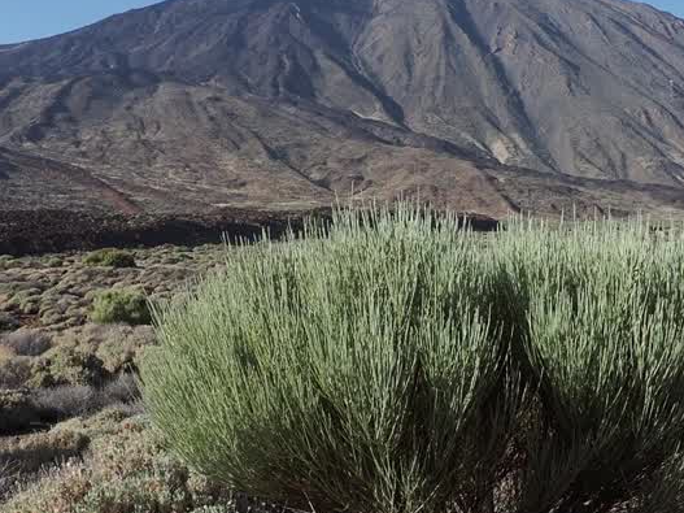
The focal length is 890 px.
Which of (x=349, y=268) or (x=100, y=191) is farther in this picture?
(x=100, y=191)

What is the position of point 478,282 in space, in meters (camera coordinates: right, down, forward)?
(0.52, 0.10, 3.36)

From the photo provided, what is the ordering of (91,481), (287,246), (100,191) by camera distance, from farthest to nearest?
(100,191), (91,481), (287,246)

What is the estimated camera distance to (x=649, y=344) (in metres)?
3.16

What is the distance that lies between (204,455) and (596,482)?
1.54 meters

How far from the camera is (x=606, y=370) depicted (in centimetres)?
312

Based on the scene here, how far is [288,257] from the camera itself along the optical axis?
146 inches

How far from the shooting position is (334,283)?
3342mm

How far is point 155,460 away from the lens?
241 inches

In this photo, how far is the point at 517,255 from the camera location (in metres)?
3.59

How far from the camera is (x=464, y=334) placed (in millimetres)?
3049

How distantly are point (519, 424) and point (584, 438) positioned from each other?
257 millimetres

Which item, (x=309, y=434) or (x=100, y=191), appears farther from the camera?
(x=100, y=191)

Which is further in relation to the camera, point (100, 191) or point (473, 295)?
point (100, 191)

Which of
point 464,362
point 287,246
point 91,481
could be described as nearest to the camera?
point 464,362

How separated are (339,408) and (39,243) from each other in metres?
38.9

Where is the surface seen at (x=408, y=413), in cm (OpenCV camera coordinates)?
(24, 56, 313)

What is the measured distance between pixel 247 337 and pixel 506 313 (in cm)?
100

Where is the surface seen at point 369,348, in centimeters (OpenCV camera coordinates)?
(10, 32, 310)

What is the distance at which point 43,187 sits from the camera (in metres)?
78.8

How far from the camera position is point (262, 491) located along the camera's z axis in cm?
352

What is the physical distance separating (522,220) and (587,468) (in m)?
1.19

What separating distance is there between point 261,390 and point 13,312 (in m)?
20.6
